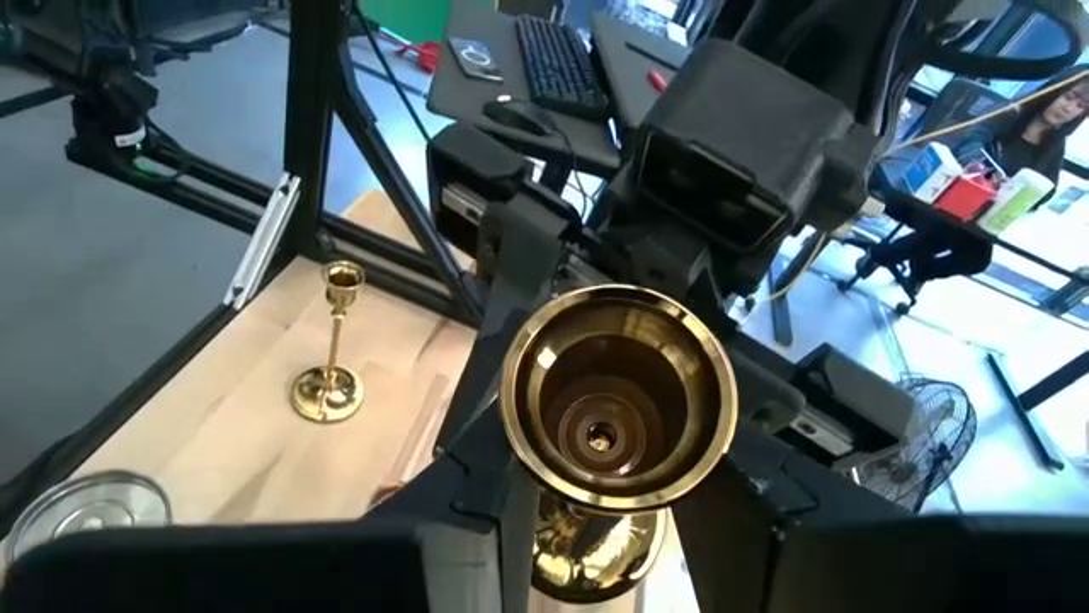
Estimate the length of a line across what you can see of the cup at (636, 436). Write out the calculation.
Real size: about 3.0 cm
Endpoints: (519, 459), (735, 417)
Apparent size = sqrt((735 - 519)^2 + (459 - 417)^2) = 220 px
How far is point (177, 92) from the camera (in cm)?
226.6
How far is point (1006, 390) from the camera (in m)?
2.920
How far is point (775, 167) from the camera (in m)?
0.148
